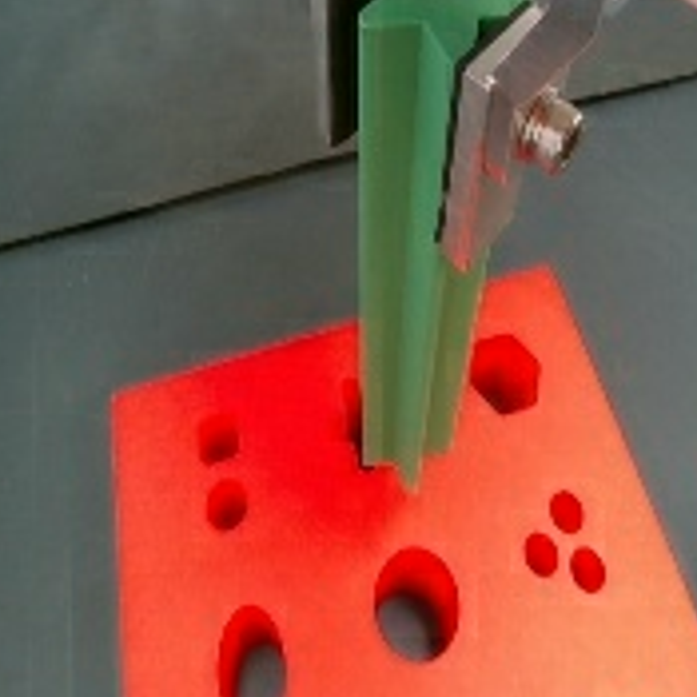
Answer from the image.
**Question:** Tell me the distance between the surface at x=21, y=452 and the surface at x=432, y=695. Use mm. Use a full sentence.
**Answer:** Taking depth into account, the surface at x=21, y=452 and the surface at x=432, y=695 are 237 millimeters apart.

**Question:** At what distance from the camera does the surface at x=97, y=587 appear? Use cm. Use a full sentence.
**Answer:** From the lens, the surface at x=97, y=587 is about 31.6 centimeters away.

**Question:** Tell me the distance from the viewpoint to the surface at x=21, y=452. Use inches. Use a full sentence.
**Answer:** Looking through the camera, the surface at x=21, y=452 is about 13.5 inches away.

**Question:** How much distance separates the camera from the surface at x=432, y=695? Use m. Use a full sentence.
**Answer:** The surface at x=432, y=695 has a depth from the camera of 0.250 meters.

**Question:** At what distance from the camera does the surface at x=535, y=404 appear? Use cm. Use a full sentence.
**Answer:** The distance between the lens and the surface at x=535, y=404 is 30.0 centimeters.

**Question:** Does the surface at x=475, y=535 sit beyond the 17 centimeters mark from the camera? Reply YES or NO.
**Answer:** YES.

